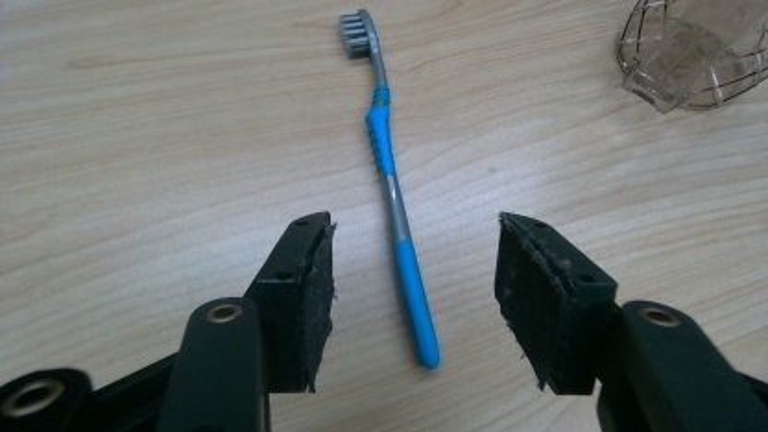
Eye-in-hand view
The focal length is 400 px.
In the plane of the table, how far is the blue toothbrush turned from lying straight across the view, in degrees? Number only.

78

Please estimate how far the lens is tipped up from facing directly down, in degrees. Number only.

25

